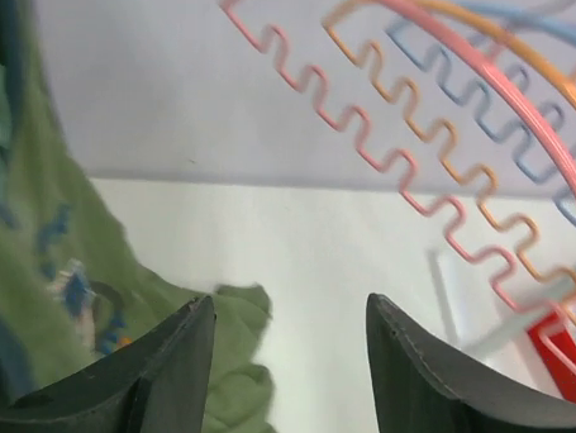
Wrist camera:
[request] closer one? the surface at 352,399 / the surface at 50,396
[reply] The surface at 50,396.
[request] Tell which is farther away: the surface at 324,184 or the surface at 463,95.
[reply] The surface at 324,184.
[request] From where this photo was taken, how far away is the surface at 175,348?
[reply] Roughly 10.0 centimeters.
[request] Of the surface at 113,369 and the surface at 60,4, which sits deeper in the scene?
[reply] The surface at 60,4.
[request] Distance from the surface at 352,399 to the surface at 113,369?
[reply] Roughly 60.6 centimeters.
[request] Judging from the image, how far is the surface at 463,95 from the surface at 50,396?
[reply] Roughly 70.7 centimeters.
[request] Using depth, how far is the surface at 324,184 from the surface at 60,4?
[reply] Roughly 47.7 centimeters.
